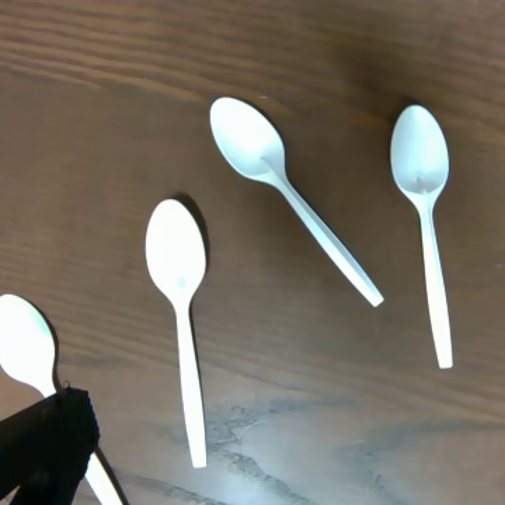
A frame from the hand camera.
What's the remaining forward stroke to the spoon near column 246, row 135? Reply in plain English.

Measured along the approach axis, the fingertips are short of the spoon near column 246, row 135 by 23.3 centimeters.

how far left right up down to get on the spoon near column 246, row 135
Reply in plain English.

Lining the jaws up with the spoon near column 246, row 135 requires a translation of 3.6 centimeters left and 1.0 centimeters up.

Measure the gap from the fingertips to the white utensil handle near column 439, row 314. Reply in plain English.

Distance from the claw tips to the white utensil handle near column 439, row 314 is estimated at 21.8 centimeters.

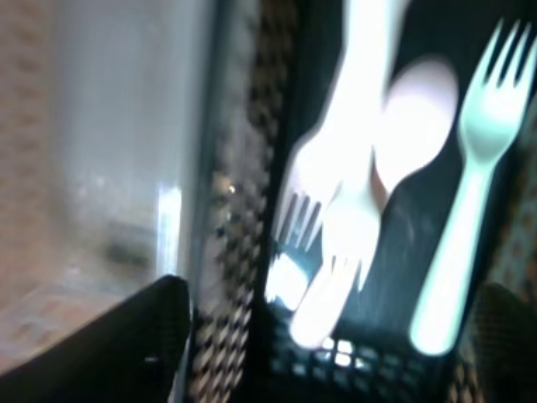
What's the remaining forward stroke to the white utensil handle near column 437, row 312? Reply in plain English.

Measured along the approach axis, the fingertips are short of the white utensil handle near column 437, row 312 by 9.9 centimeters.

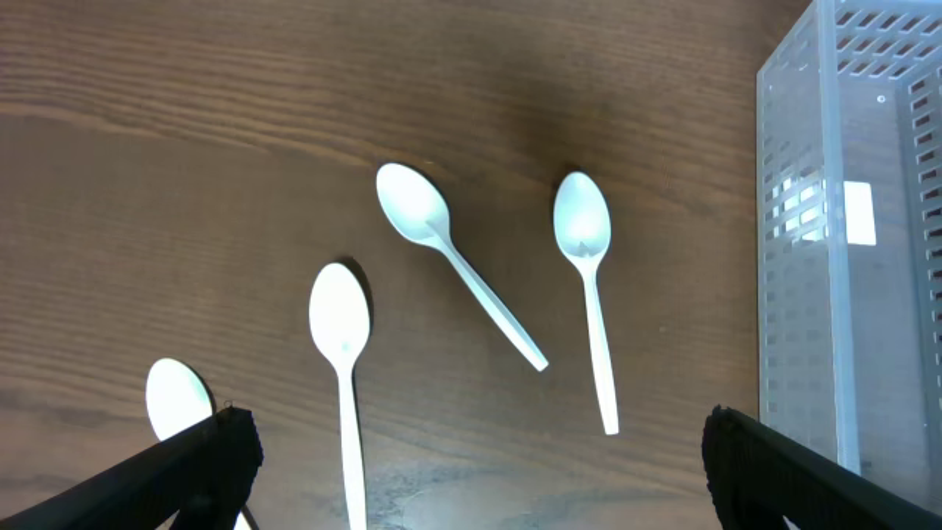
What's the remaining forward stroke to the white utensil handle near column 593, row 308? Reply in plain English.

Measured along the approach axis, the fingertips are short of the white utensil handle near column 593, row 308 by 19.9 centimeters.

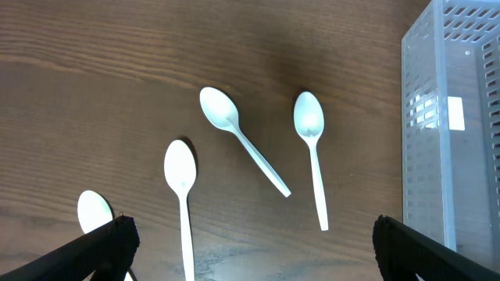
What's the remaining forward stroke to the spoon near column 219, row 108? Reply in plain English.

Measured along the approach axis, the fingertips are short of the spoon near column 219, row 108 by 23.5 centimeters.

